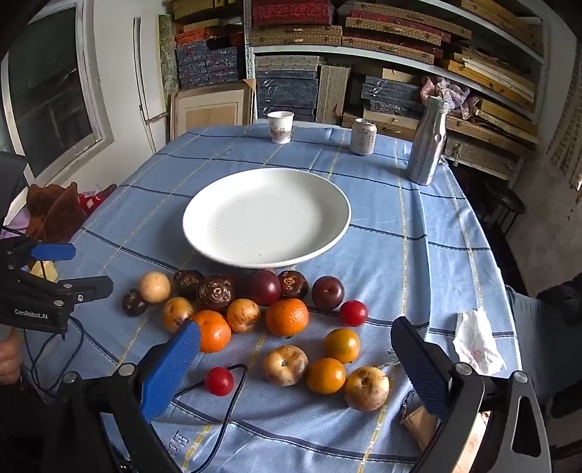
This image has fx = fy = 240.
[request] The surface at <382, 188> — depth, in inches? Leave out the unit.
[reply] 18.4
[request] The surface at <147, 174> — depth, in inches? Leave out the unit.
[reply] 20.6
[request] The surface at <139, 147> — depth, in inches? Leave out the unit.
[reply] 50.8
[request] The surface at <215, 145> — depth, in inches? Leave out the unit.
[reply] 25.3
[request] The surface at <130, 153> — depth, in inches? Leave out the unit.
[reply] 48.7
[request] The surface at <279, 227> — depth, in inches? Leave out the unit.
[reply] 14.2
